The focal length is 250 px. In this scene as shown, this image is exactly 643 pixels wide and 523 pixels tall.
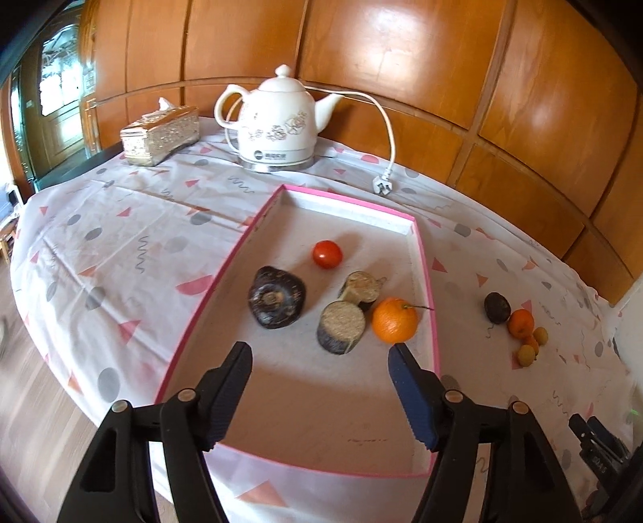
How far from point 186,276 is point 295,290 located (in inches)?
4.78

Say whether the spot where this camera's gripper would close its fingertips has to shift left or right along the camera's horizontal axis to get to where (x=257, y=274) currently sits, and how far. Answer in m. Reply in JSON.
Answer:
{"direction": "left", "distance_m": 0.049}

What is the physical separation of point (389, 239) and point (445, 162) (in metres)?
0.276

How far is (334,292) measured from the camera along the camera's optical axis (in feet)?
0.771

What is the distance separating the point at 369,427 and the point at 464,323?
0.543 feet

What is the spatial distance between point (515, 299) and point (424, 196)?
25.4 cm

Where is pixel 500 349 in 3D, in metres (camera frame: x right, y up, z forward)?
(0.215, -0.082, 0.226)

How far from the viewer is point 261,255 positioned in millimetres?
251

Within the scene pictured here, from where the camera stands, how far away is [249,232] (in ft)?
0.792

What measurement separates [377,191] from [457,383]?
1.062ft

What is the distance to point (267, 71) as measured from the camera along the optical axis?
40.2cm

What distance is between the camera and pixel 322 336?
185mm

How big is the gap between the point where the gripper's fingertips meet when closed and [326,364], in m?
0.063

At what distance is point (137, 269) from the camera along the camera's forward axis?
0.716 feet

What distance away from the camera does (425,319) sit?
8.13 inches

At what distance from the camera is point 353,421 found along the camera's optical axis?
15.7cm

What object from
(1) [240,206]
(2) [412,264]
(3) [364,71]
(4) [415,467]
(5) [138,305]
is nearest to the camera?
(4) [415,467]

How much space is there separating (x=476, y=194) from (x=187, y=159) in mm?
607

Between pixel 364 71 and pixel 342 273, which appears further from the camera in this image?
pixel 364 71

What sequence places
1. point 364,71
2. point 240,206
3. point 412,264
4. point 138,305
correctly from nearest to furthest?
point 138,305 → point 412,264 → point 240,206 → point 364,71

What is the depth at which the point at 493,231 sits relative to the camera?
1.308 ft

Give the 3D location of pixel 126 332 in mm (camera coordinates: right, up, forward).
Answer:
(-172, -47, 168)

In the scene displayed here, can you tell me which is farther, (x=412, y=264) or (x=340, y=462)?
(x=412, y=264)

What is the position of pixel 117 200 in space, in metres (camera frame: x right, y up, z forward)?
(-0.345, 0.136, 0.301)

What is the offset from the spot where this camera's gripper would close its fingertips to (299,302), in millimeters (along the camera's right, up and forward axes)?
(-14, 17, 60)

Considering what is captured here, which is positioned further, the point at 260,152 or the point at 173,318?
the point at 260,152

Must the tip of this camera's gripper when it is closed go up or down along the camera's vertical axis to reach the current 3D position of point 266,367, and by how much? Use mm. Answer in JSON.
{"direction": "down", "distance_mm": 31}
